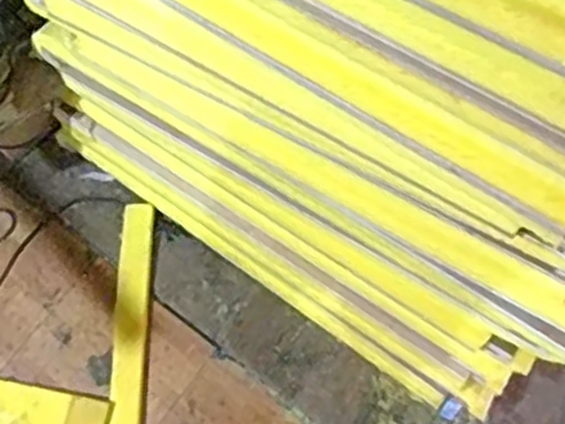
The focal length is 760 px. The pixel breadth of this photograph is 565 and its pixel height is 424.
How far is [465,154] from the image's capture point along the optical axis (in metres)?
0.845

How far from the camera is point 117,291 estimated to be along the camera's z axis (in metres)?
1.452

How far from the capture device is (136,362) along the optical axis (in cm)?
141.2

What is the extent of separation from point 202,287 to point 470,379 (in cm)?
51.3

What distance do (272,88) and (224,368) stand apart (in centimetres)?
59.7

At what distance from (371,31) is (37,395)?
0.965 metres

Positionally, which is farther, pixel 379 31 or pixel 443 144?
pixel 443 144

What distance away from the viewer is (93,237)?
1.504m

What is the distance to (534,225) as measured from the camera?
873mm

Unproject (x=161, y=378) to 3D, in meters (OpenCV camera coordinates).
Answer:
(-0.217, 0.297, 1.405)

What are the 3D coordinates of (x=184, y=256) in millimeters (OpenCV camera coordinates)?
(-186, 82, 1467)

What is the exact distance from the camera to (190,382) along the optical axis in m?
1.404

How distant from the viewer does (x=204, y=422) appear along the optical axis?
138.2 centimetres

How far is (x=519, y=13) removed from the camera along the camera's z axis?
0.664m

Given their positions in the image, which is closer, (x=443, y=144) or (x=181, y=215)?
(x=443, y=144)

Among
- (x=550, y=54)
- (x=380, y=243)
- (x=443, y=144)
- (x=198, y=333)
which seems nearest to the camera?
(x=550, y=54)

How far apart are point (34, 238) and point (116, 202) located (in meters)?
0.173

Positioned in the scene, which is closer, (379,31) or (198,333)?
(379,31)

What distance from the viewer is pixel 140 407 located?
1392 mm

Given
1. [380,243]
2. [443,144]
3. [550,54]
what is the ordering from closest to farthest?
[550,54], [443,144], [380,243]

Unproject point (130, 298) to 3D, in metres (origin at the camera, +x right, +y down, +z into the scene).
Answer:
(-0.283, 0.159, 1.444)

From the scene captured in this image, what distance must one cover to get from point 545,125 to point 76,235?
3.368 ft

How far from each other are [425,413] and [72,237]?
741 mm
